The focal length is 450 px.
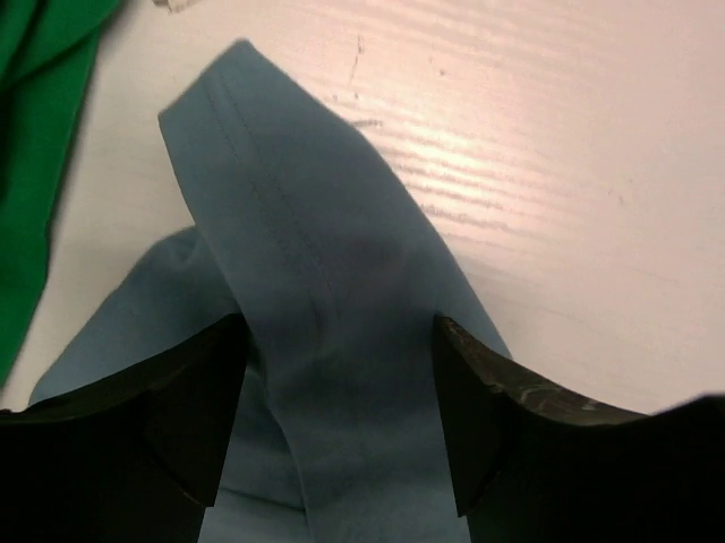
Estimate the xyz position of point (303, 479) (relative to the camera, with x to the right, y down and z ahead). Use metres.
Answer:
(-0.017, 0.068, 0.148)

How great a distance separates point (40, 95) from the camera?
0.126 m

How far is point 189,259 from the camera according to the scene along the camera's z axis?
0.450 ft

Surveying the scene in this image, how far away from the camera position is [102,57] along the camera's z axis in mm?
138

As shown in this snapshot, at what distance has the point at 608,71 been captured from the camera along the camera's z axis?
0.144 metres

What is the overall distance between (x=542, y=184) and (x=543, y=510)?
0.114 m

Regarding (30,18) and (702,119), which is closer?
(30,18)

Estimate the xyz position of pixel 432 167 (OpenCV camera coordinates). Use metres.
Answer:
(0.026, -0.036, 0.148)

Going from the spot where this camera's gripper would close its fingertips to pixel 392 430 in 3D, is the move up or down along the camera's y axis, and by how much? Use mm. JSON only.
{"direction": "down", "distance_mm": 35}

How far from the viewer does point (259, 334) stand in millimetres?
134

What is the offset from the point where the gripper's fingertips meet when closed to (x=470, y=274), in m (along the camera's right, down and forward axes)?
(0.046, -0.017, 0.007)

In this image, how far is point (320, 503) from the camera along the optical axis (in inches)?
5.95

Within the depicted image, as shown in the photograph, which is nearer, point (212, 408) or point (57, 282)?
point (212, 408)

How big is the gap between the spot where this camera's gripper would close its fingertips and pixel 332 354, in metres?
0.013

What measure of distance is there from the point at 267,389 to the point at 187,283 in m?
0.042

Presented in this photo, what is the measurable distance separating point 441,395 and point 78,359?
0.117 meters

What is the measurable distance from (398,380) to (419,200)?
0.198ft

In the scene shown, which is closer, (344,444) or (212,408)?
(212,408)

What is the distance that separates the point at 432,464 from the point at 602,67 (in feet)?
0.471

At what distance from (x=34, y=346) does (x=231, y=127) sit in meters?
0.106

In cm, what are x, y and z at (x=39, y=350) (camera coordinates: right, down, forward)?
(-11.1, 2.6, 15.5)

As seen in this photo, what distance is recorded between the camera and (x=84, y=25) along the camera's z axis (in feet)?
0.400

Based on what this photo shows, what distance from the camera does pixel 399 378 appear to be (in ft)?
0.477

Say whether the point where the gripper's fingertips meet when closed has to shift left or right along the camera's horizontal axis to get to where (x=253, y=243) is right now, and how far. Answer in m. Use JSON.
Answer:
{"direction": "left", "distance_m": 0.025}

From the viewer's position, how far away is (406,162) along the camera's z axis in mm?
148
